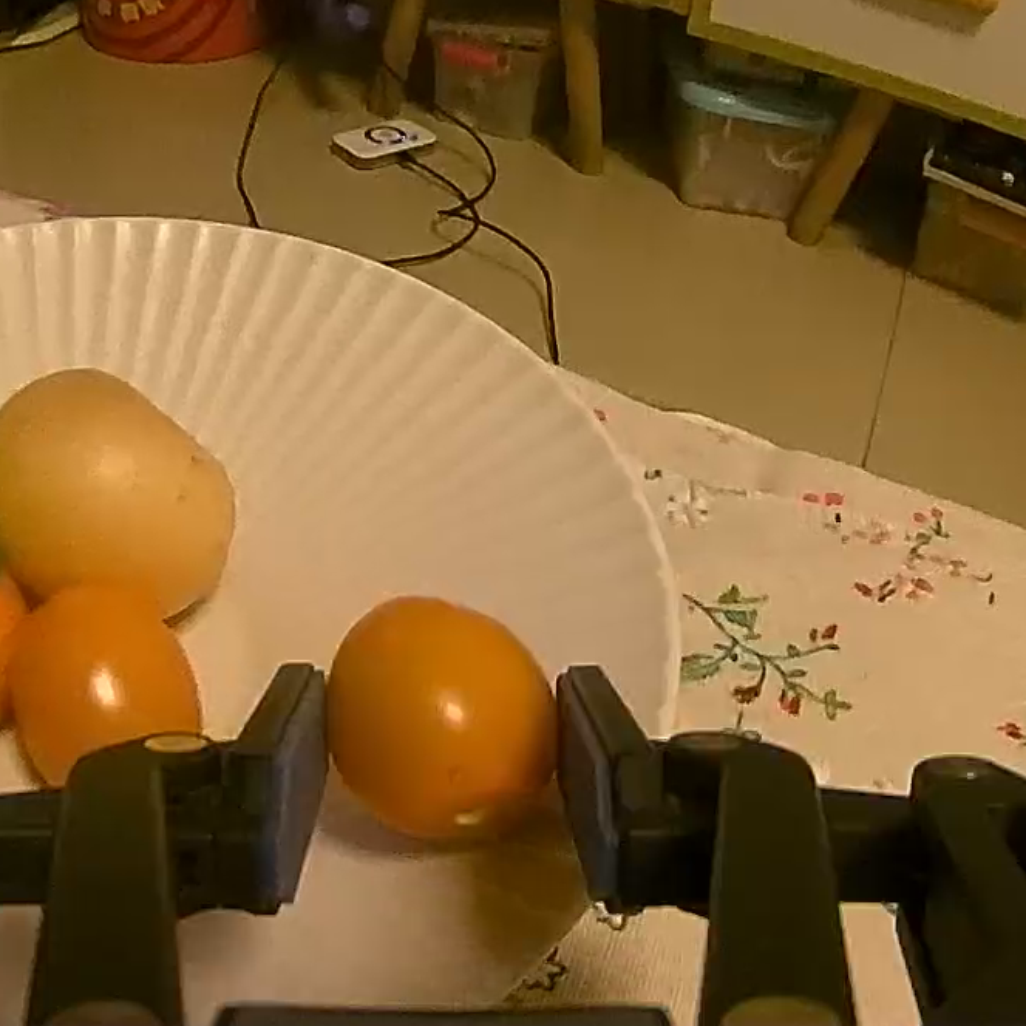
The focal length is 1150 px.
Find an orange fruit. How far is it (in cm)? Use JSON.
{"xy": [442, 719], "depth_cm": 14.3}
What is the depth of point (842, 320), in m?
0.964
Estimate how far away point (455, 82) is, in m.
1.137
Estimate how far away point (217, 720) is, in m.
0.206
